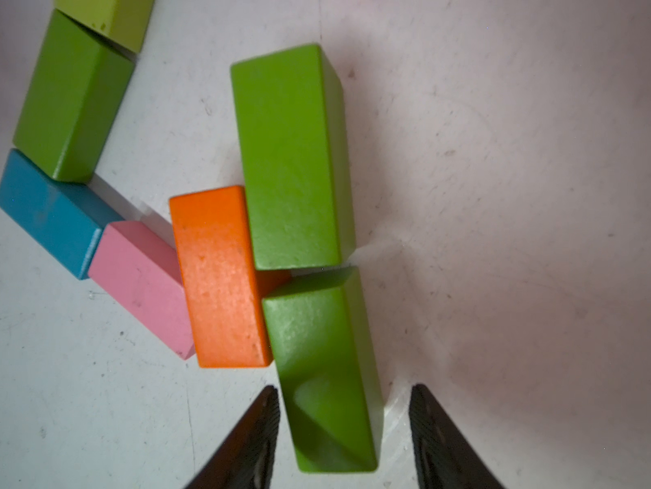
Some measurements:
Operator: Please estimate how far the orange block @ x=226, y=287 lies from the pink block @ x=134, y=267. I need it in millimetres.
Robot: 58
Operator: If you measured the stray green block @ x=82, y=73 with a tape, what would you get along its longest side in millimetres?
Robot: 61
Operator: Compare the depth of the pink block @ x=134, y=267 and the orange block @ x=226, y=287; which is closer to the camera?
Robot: orange block
